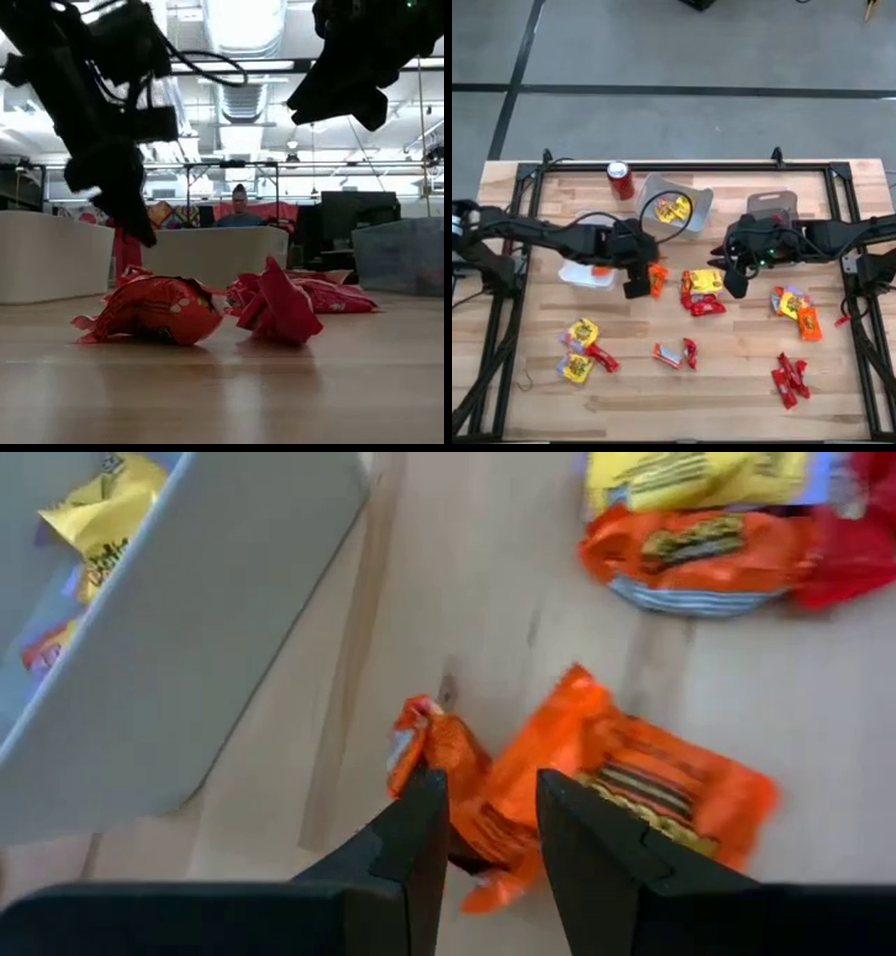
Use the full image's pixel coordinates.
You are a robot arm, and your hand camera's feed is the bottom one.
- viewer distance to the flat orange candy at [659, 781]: 14 cm
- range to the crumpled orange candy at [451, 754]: 15 cm
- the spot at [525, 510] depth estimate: 18 cm
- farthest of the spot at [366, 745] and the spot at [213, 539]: The spot at [366, 745]
